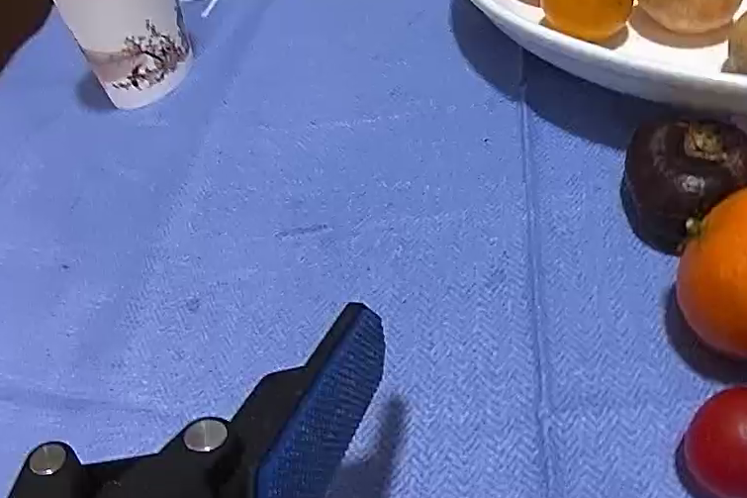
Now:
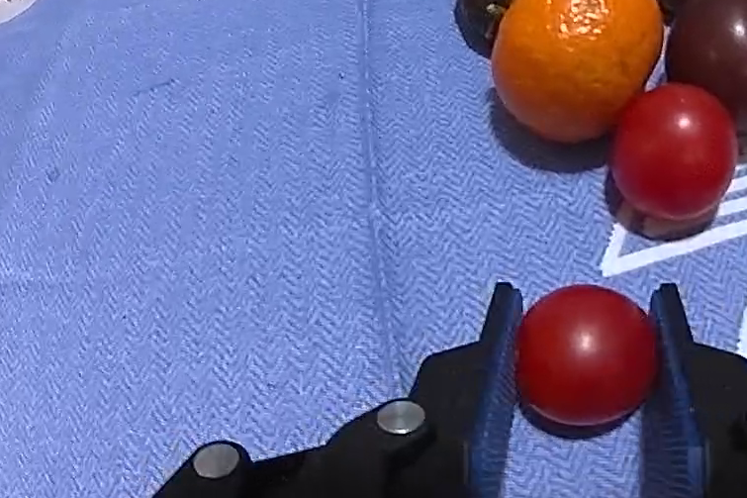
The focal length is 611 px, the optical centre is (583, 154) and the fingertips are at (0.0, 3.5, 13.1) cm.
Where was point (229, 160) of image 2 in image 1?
[390, 328]
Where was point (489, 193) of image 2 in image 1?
[655, 396]
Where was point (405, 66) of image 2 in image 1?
[572, 253]
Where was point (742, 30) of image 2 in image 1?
out of view
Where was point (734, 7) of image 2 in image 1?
out of view
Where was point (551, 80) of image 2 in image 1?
out of view
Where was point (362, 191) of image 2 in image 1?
[531, 385]
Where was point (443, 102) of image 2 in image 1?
[611, 296]
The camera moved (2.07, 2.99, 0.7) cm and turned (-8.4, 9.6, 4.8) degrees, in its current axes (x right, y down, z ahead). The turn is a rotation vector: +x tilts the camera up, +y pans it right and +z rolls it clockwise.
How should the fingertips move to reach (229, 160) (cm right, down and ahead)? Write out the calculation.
Match in image 1: (390, 328)
Lens distortion: too large to triangulate
Estimated depth ≈ 14.9 cm
Right of the camera ≈ -9.8 cm
Down from the camera ≈ 0.2 cm
Offset = (right, down, depth) - fingertips = (-9.8, 0.2, 14.9) - (0.0, 3.5, 13.1) = (-9.8, -3.3, 1.8) cm
Would the fingertips close on that exact spot? no
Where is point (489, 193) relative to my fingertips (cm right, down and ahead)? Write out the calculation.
Match in image 1: (655, 396)
Lens distortion: too large to triangulate
Estimated depth ≈ 15.0 cm
Right of the camera = (x - centre x) * depth / focal length = (489 - 583) * 15.0 / 611 = -2.3 cm
Down from the camera = (y - centre y) * depth / focal length = (193 - 154) * 15.0 / 611 = 1.0 cm
Offset = (right, down, depth) - fingertips = (-2.3, 1.0, 15.0) - (0.0, 3.5, 13.1) = (-2.3, -2.5, 1.9) cm
Would the fingertips close on that exact spot? no
